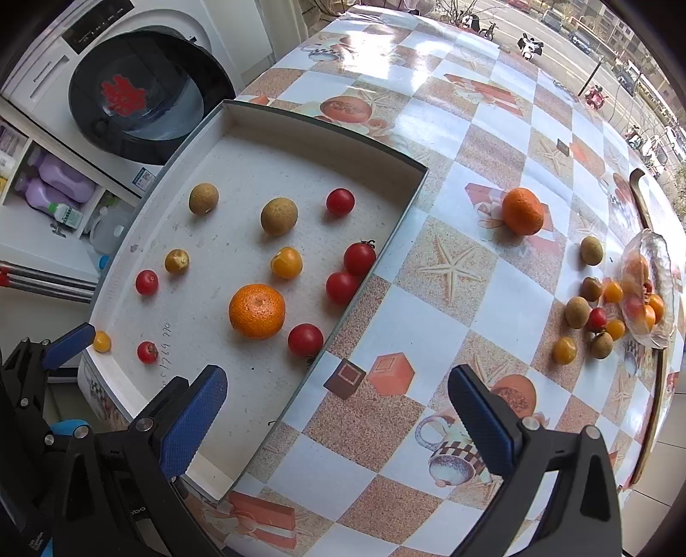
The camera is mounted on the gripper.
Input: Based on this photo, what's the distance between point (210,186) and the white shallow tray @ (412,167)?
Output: approx 6.3 in
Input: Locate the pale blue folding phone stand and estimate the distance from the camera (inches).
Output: I don't see the pale blue folding phone stand anywhere in the frame.
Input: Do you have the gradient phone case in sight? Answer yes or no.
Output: no
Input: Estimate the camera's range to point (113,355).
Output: It's roughly 7.7 in from the lens.
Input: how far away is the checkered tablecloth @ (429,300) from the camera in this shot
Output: Its depth is about 7.1 in.
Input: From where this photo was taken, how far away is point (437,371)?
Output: It's about 6.8 in away.
